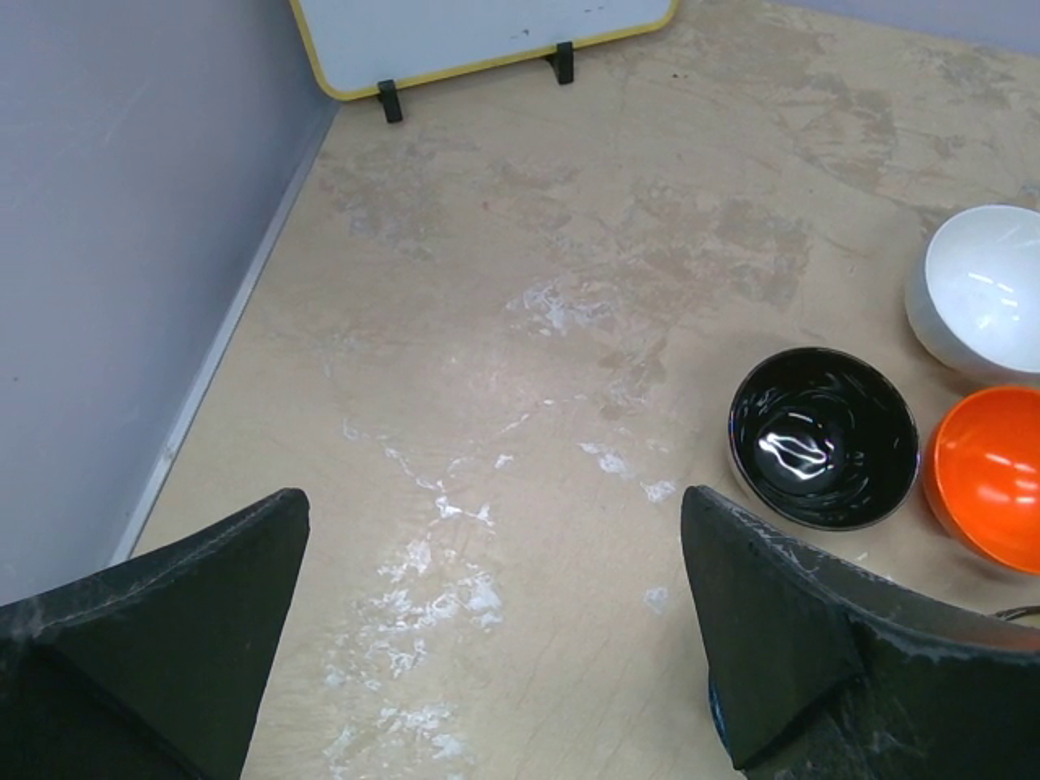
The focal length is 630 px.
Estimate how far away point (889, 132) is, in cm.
51.0
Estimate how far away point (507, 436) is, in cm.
43.2
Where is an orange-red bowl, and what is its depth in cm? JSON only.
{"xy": [983, 450], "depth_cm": 40.0}
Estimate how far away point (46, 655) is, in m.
0.068
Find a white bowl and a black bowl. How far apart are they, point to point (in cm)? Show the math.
White bowl: at (972, 288), depth ~ 43.5 cm
Black bowl: at (821, 429), depth ~ 40.9 cm
Gap in the image plane ~ 15.3 cm
Depth gap = 43.5 - 40.9 = 2.6 cm
Distance = sqrt(gap in the image plane**2 + depth gap**2) = sqrt(15.3**2 + 2.6**2) = 15.5 cm
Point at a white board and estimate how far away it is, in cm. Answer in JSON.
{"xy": [363, 41], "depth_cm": 47.0}
